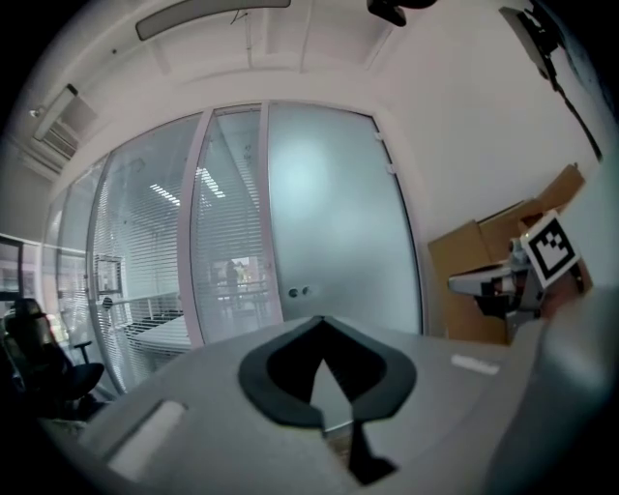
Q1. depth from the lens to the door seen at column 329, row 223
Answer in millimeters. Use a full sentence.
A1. The camera's distance to the door seen at column 329, row 223 comes out to 744 mm.

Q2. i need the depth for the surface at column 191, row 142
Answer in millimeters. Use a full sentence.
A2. In camera coordinates, the surface at column 191, row 142 has a depth of 630 mm.

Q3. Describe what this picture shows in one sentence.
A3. A fisheye view of an office-like room shows a black gripper in the foreground, glass partitions with blinds, a frosted glass door, a dark office chair on the left, and cardboard beside a device with a black-and-white marker on the right.

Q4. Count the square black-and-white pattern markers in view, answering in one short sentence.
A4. There is one square black-and-white marker in view.

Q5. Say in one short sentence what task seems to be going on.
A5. No clear task is visible, as the gripper doesn't appear to be handling any object.

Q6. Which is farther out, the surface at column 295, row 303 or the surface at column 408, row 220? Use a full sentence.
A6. Ranking the surface at column 295, row 303 and the surface at column 408, row 220 by depth, the farther comes out as the surface at column 408, row 220.

